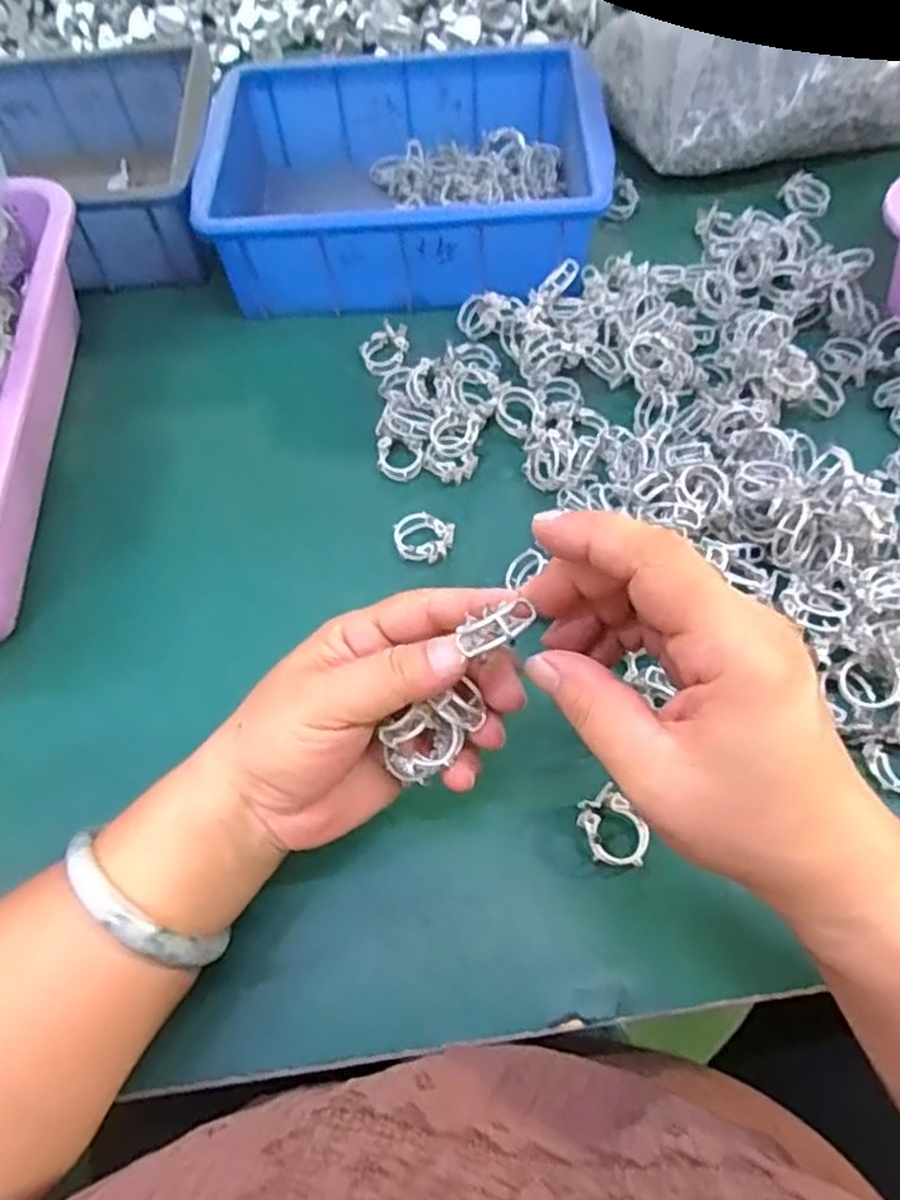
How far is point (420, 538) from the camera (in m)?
0.381
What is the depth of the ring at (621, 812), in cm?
30.8
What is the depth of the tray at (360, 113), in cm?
48.4
